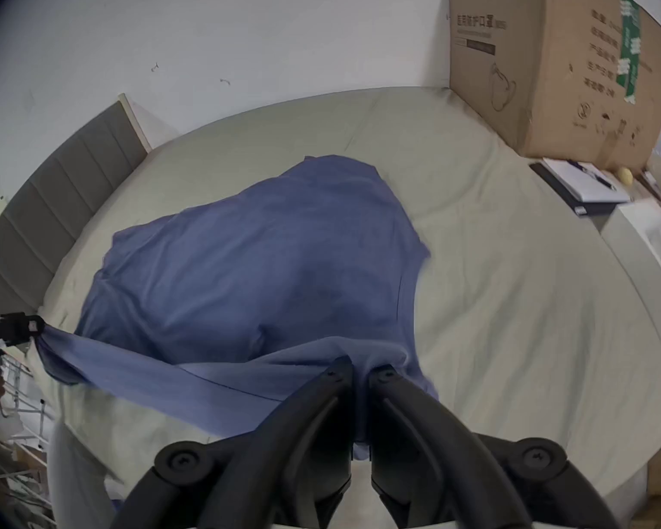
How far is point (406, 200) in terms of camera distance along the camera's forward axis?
0.349m

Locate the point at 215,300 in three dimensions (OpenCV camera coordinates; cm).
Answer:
(-14.8, 4.6, 29.2)

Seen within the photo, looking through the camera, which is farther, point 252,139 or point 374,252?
point 252,139

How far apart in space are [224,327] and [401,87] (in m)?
1.011

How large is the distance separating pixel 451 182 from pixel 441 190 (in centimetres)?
3.4

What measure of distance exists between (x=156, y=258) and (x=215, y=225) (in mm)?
131

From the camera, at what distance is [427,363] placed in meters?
0.212

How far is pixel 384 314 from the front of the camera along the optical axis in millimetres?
237

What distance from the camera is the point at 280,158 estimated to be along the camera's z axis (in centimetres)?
51.0

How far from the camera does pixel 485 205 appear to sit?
316mm

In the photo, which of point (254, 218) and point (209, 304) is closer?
point (209, 304)

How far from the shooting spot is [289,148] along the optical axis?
0.535m

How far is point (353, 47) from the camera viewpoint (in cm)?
69.1

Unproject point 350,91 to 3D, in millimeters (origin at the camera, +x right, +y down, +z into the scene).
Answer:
(61, -685, 813)

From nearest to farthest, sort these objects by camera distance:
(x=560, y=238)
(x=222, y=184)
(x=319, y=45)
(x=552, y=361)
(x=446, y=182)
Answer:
(x=552, y=361), (x=560, y=238), (x=446, y=182), (x=222, y=184), (x=319, y=45)

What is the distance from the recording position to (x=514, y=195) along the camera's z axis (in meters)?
0.319

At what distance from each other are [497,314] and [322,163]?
13.90 inches

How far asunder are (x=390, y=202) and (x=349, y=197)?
5.9 centimetres

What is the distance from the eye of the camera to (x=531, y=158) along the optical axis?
38.0 centimetres

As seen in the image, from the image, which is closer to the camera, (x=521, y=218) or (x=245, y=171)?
(x=521, y=218)

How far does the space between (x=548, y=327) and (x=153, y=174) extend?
43.17 inches

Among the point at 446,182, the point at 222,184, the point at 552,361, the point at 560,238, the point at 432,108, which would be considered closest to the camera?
the point at 552,361

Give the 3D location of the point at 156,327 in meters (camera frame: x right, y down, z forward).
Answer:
(-0.243, 0.087, 0.281)
